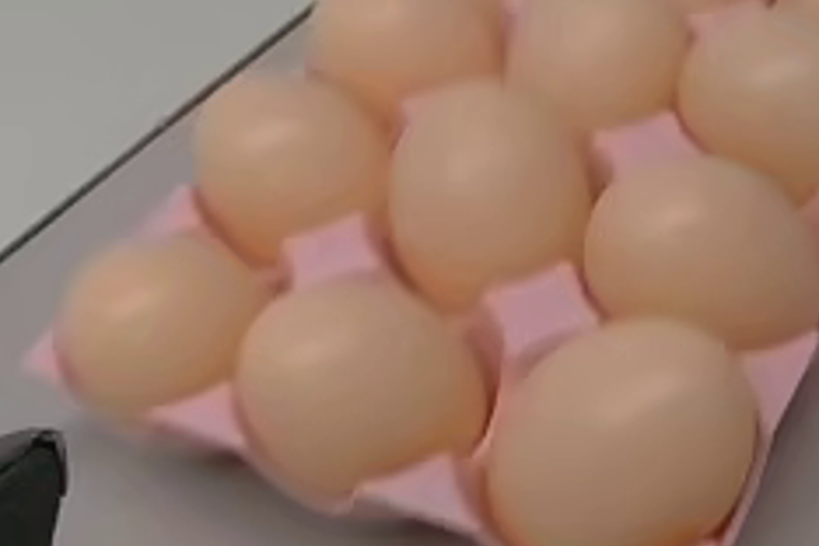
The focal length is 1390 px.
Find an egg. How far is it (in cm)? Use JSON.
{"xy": [624, 442], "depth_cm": 21.2}
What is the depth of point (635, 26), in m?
0.28
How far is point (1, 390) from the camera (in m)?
0.30
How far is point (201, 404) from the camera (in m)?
0.24
